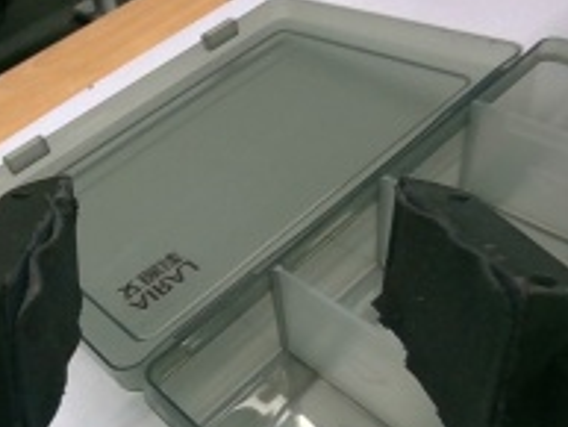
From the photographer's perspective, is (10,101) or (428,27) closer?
(428,27)

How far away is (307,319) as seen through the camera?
0.609 feet

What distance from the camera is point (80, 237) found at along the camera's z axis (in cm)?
25.1

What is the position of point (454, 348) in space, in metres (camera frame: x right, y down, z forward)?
(0.023, 0.019, 0.093)

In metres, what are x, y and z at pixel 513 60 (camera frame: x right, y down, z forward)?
(0.080, -0.054, 0.246)

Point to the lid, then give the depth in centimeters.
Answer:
(154, 287), 21.2 centimeters

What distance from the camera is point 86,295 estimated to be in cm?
21.6

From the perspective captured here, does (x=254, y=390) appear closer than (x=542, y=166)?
Yes

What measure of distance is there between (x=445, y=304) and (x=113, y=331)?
0.130 meters

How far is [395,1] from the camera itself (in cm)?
37.3

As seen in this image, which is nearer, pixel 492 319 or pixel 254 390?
pixel 492 319

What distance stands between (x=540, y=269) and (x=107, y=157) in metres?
0.234

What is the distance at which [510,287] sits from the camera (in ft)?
0.266

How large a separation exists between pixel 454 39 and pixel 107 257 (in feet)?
0.573

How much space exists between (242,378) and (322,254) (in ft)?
0.154

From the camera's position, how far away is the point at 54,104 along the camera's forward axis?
37.1 cm

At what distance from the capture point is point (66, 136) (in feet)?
0.976

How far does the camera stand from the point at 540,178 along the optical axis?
224 millimetres
